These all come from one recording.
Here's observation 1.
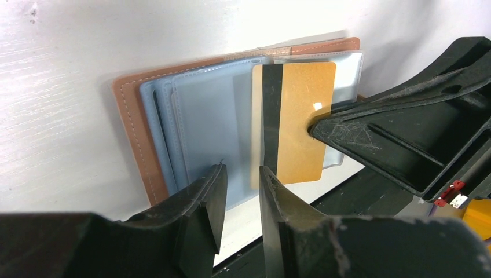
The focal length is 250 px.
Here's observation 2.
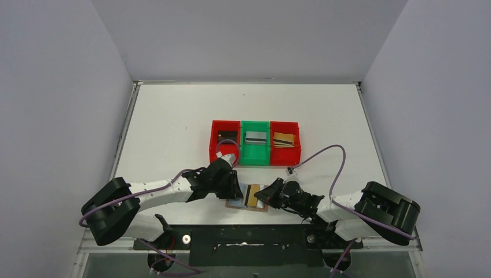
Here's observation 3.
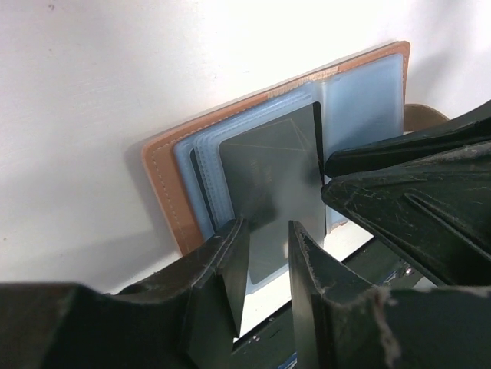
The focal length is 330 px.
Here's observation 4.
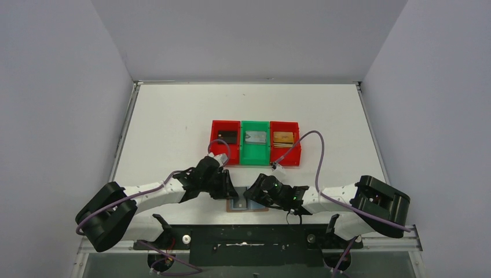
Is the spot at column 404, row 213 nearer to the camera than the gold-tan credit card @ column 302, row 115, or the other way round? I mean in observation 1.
The gold-tan credit card @ column 302, row 115

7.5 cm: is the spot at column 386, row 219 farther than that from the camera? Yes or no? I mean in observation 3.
Yes

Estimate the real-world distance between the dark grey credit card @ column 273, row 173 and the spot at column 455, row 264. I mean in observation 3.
9.3 cm

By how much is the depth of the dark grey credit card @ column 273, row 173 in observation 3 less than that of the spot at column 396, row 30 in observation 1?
5.3 cm

